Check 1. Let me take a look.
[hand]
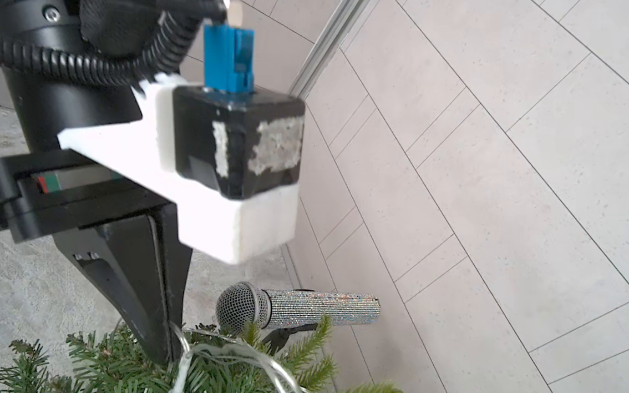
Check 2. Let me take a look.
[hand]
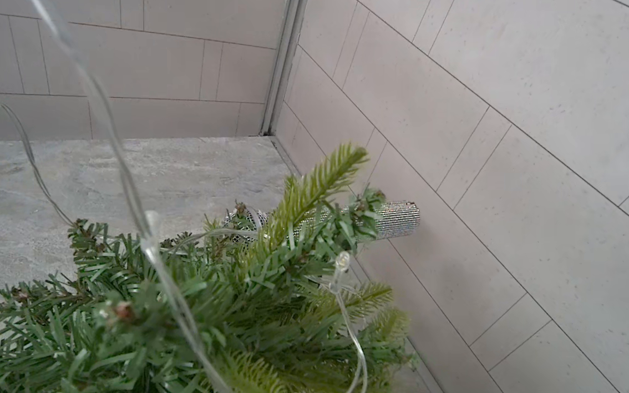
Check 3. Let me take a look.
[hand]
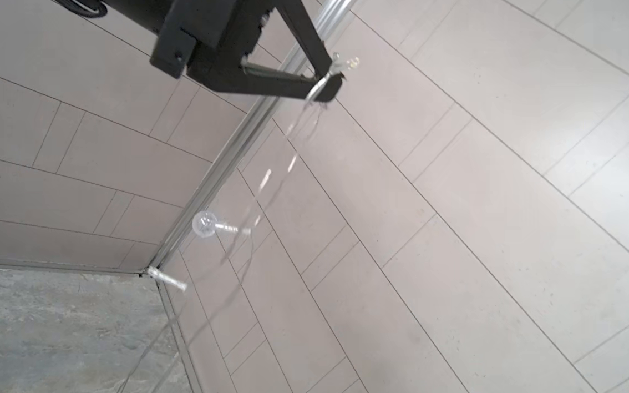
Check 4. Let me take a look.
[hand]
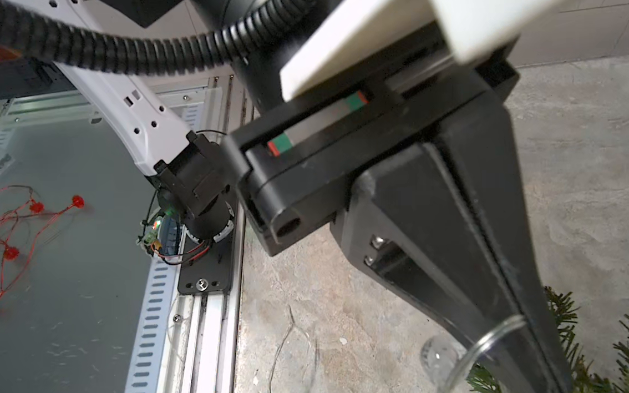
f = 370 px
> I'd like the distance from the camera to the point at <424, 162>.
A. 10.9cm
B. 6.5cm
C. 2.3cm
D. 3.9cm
A. 10.9cm
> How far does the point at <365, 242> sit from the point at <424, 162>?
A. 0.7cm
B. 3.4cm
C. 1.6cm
B. 3.4cm
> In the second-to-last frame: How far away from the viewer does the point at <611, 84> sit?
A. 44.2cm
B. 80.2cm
A. 44.2cm
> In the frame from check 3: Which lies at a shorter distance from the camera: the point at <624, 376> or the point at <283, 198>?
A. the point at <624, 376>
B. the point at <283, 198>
A. the point at <624, 376>
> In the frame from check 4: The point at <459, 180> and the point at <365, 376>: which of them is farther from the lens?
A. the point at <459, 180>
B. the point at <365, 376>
B. the point at <365, 376>
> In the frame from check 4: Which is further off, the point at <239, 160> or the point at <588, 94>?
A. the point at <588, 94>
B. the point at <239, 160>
A. the point at <588, 94>
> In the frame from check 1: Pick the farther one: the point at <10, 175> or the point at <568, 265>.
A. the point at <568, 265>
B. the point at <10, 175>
A. the point at <568, 265>
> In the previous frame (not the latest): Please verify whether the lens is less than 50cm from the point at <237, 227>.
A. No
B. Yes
A. No
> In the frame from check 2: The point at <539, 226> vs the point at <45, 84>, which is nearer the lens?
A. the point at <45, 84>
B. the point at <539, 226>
B. the point at <539, 226>
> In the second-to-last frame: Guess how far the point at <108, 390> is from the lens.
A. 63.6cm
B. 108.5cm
A. 63.6cm
